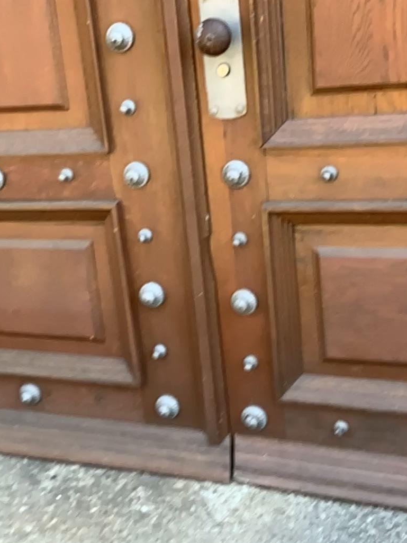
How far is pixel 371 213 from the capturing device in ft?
5.78

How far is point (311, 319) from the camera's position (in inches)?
75.3

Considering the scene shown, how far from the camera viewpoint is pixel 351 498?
76.8 inches

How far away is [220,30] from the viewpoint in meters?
1.72

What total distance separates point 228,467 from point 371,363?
426 mm

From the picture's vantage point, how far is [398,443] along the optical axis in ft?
6.31

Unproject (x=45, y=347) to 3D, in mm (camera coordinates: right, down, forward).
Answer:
(-402, 195, 2156)

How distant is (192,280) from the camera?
1.93 meters

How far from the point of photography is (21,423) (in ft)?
7.31

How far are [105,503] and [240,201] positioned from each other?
0.78 meters

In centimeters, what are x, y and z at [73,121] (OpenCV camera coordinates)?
(-30, -34, 191)

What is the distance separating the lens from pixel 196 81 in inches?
69.7

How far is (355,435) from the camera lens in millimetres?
1958

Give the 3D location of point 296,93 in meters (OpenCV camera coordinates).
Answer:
(0.19, -0.36, 1.74)
